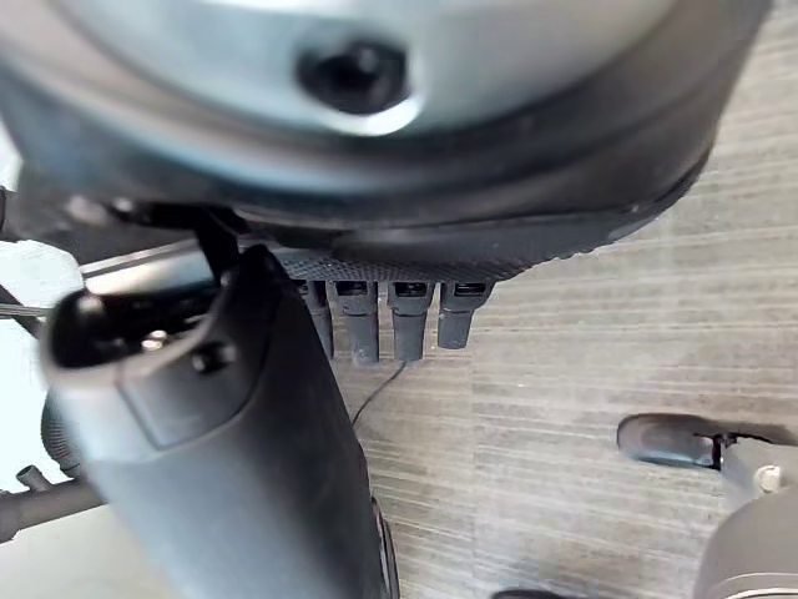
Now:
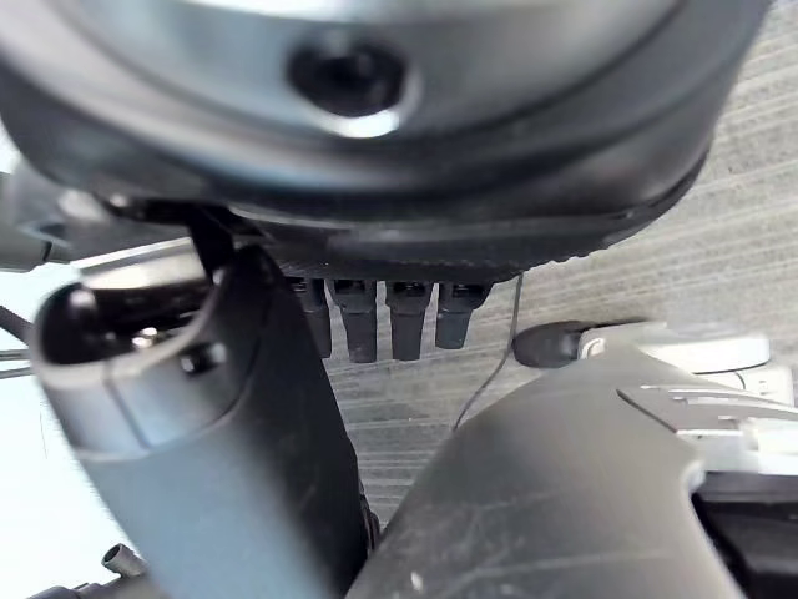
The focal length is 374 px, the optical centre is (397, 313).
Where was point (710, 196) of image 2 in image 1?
hidden
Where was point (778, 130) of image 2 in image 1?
hidden
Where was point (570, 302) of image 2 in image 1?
hidden
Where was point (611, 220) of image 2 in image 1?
on the gripper
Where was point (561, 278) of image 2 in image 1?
hidden
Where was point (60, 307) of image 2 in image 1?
on the gripper
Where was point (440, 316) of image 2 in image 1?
on the gripper
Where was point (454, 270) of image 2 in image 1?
on the gripper
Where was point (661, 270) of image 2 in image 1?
[518, 297]
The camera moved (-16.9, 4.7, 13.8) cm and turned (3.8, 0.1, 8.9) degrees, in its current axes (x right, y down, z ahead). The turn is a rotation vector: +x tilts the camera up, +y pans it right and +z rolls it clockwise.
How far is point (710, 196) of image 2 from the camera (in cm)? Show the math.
In image 1: hidden, so can't triangulate
Depth: about 51.1 cm
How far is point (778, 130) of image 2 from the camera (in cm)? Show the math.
In image 1: hidden, so can't triangulate
Depth: about 46.7 cm
